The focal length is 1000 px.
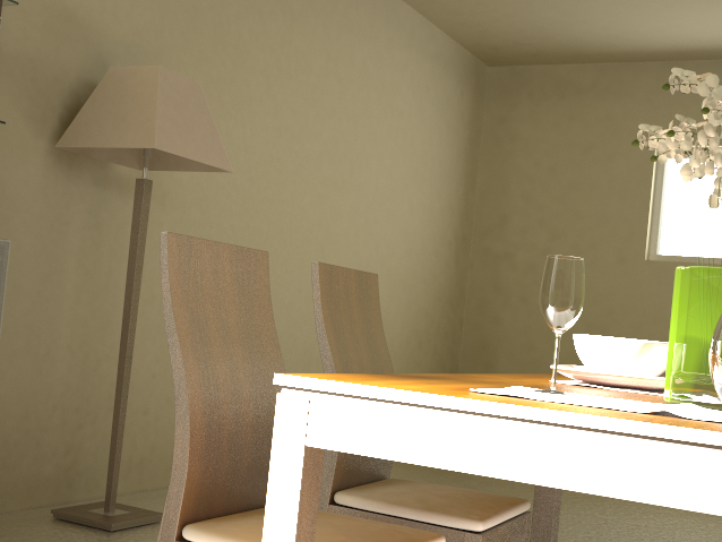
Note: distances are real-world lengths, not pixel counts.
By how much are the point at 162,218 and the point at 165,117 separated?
889 mm

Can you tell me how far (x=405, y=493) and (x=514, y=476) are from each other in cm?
107

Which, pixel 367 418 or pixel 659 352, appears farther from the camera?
pixel 659 352

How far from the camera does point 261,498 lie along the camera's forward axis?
6.94ft

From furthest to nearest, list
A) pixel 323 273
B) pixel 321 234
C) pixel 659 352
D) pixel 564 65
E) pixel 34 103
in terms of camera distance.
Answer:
pixel 564 65, pixel 321 234, pixel 34 103, pixel 323 273, pixel 659 352

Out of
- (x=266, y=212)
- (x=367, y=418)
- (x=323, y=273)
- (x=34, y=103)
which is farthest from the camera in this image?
(x=266, y=212)

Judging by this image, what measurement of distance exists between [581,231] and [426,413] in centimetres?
631

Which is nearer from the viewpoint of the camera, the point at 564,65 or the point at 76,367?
the point at 76,367

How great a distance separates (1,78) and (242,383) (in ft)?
7.39

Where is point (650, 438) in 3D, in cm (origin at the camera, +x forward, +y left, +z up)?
(127, -37, -21)

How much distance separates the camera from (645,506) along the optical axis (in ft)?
18.5

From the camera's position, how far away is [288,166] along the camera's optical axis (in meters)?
5.52

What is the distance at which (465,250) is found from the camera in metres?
7.83

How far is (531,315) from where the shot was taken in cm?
763

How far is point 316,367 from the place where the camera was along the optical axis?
5928 mm

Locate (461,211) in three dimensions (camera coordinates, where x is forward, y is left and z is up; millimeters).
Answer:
(7698, -769, 459)

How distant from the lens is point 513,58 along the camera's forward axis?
7.68 m

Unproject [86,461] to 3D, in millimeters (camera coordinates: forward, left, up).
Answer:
(4285, 1171, -812)

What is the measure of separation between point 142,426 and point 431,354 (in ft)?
10.5

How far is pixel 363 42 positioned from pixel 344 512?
4297 millimetres

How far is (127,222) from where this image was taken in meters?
4.42

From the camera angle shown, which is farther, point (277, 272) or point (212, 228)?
point (277, 272)

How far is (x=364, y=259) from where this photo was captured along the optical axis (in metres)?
6.38
